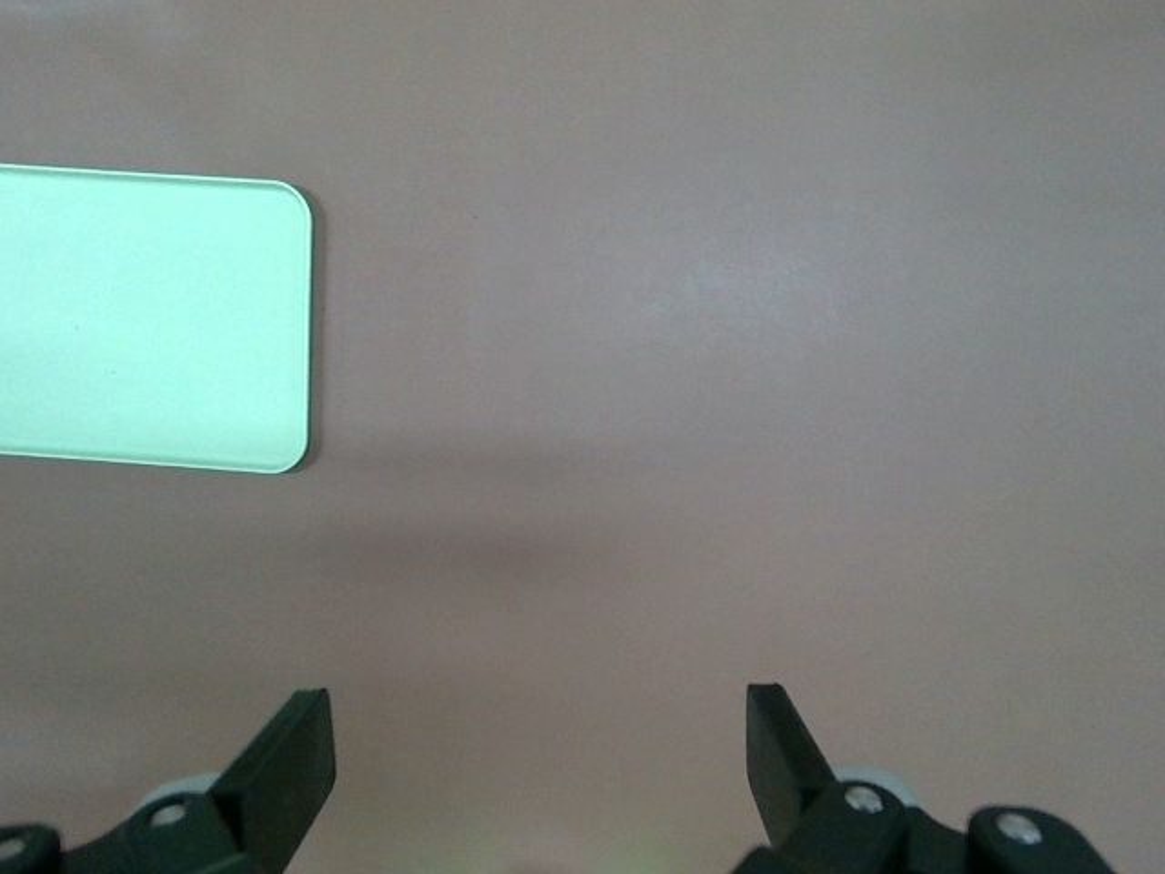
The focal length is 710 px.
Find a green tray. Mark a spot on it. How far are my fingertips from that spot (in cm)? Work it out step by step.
Where the fingertips would meet: pixel (540, 696), depth ≈ 16.4 cm
Green tray: pixel (155, 292), depth ≈ 64.6 cm
Forward = object depth − fingertip depth = 64.6 − 16.4 = 48.2 cm
Right of the fingertips ≈ -38.8 cm
Down from the fingertips ≈ -19.6 cm
Straight-line distance = √(forward² + right² + down²) = √(48.2² + (-38.8)² + (-19.6)²) = 64.9 cm
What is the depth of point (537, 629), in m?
0.68
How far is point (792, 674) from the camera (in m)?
0.67
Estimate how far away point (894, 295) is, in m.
0.62
